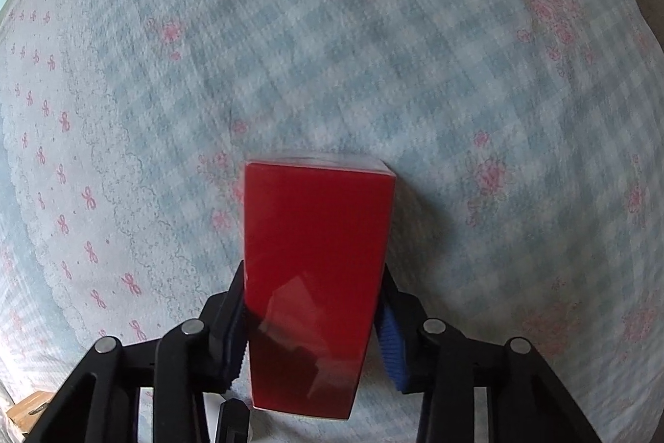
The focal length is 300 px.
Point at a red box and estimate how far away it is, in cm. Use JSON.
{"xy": [319, 213], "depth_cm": 8.0}
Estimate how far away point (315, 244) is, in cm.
8.2
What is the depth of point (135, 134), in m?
0.144
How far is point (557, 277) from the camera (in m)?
0.103
